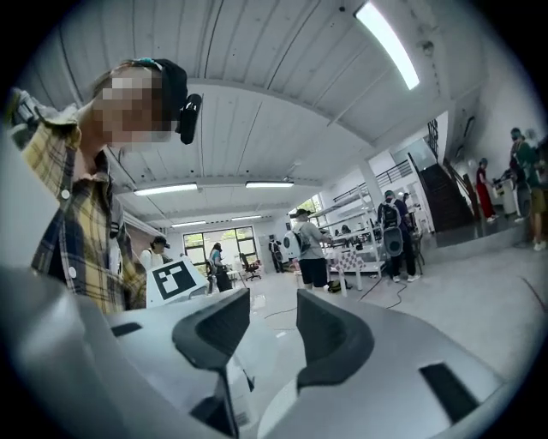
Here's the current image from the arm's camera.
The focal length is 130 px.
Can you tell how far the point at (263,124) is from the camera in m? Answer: 1.62
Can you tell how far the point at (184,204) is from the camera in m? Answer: 3.34
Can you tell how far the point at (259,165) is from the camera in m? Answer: 2.62
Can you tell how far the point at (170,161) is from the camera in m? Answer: 1.73
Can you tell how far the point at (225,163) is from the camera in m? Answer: 2.27
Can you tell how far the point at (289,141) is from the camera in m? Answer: 2.08
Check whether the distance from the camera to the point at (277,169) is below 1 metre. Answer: Nope
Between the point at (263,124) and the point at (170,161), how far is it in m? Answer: 1.65
